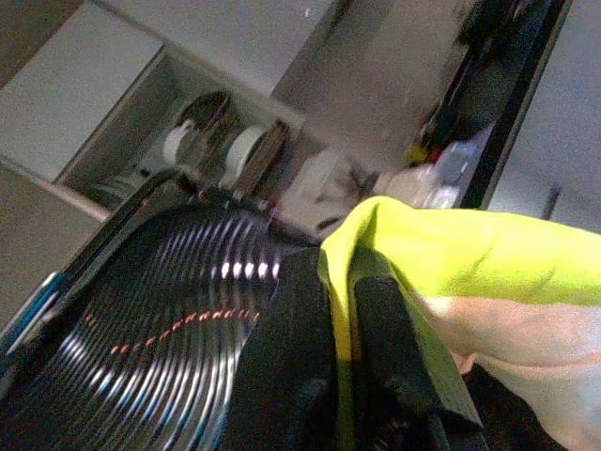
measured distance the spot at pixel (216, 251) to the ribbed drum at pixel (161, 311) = 10.5 centimeters.
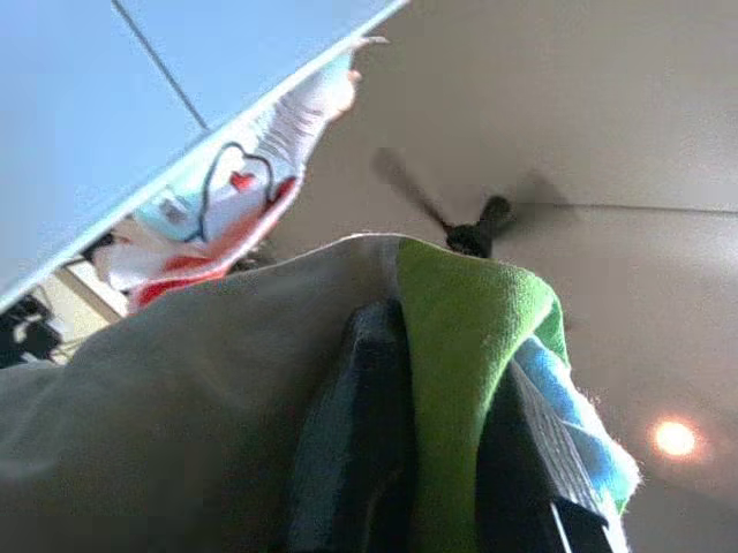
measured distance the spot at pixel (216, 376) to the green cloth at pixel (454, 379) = 4.6 centimeters.
